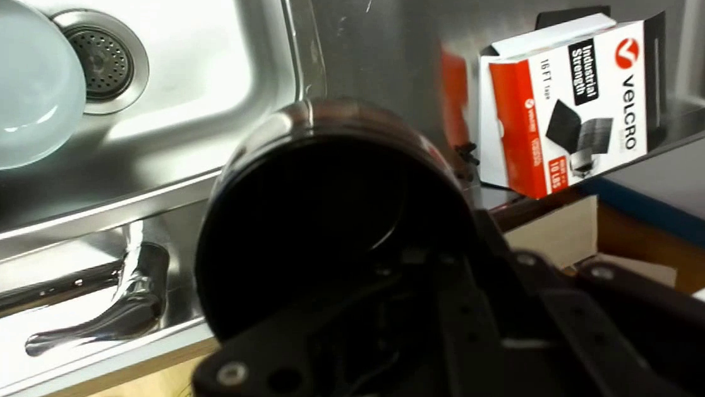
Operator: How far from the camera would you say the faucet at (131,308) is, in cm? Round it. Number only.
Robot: 41
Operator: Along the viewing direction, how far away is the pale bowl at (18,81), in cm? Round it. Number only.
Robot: 52
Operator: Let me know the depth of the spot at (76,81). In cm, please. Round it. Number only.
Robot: 51
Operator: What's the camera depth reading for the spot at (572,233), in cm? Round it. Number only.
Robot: 62
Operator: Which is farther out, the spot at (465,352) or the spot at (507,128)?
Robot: spot at (507,128)
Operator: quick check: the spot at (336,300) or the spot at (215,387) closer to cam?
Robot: spot at (215,387)
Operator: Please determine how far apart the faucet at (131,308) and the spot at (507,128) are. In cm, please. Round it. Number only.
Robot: 44
